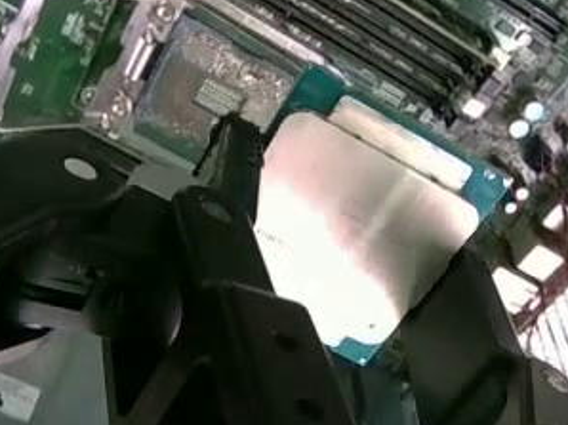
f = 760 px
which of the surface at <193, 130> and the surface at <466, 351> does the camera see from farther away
The surface at <193, 130>.

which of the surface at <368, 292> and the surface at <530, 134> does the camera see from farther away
The surface at <530, 134>.

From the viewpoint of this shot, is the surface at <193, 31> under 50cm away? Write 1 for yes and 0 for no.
1

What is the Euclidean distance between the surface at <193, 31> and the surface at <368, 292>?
18.2cm.

